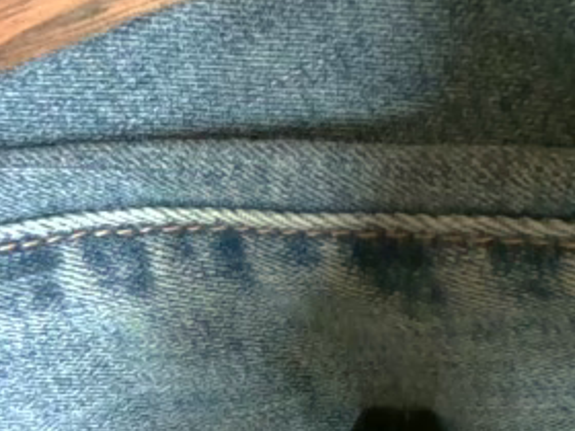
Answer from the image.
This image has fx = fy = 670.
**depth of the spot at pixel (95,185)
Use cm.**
It's roughly 9.0 cm from the lens.

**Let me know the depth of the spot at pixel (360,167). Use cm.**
The spot at pixel (360,167) sits about 8.2 cm away.

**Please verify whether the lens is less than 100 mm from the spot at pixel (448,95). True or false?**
true

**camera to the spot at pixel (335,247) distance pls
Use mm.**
86 mm or so.

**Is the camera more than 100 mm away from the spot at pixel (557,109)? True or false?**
false

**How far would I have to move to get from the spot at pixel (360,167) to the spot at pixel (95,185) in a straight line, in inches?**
Estimated: 1.3 in.

